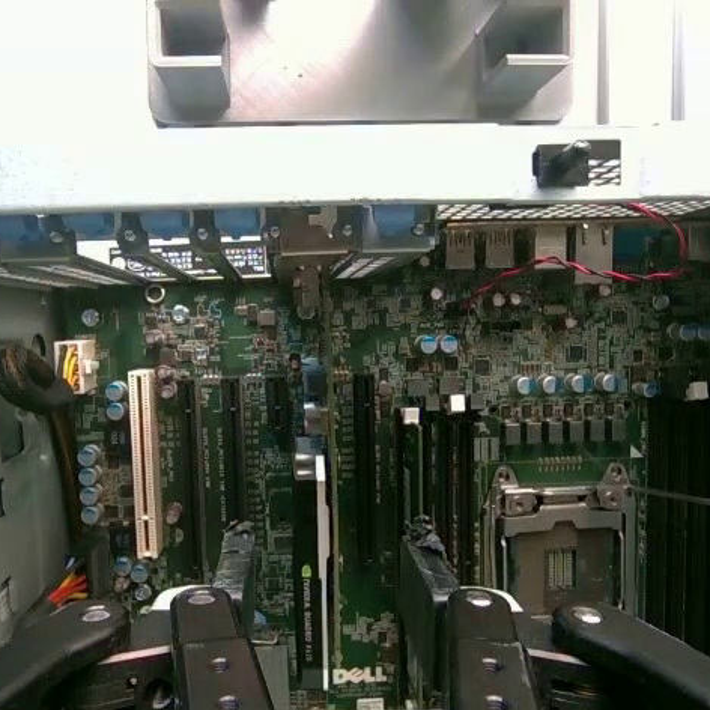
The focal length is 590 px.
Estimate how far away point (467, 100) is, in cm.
29.2
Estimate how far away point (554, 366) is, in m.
0.283
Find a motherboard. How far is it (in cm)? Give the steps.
Location: (458, 406)
Endpoints: (83, 501), (653, 445)
Size in the image = sqrt((653 - 83)^2 + (501 - 445)^2) = 573 px
Real size ≈ 27.4 cm
Depth = focal length * real size / size in the image = 590 * 27.4 / 573 = 28.2 cm
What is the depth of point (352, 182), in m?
0.127
